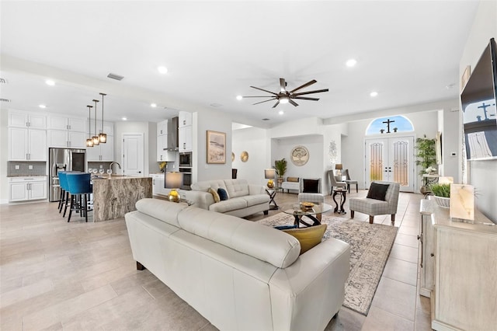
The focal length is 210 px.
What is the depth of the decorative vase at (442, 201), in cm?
219.7
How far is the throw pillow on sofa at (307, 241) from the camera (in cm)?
147.9
